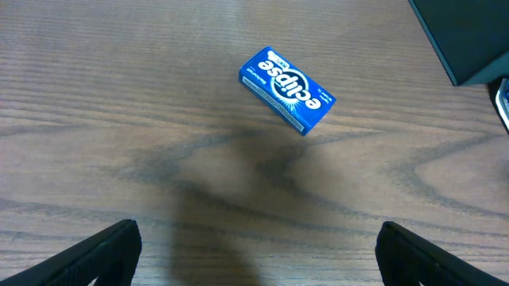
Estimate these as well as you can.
Is the gripper pointing at the blue Eclipse gum box seen at (288, 89) tightly enough, meaning within 2.2 cm? (Y/N)
N
How far does the hand have to reach forward to get level with the blue Eclipse gum box seen at (288, 89), in cm? Tell me briefly.
Still 14 cm.
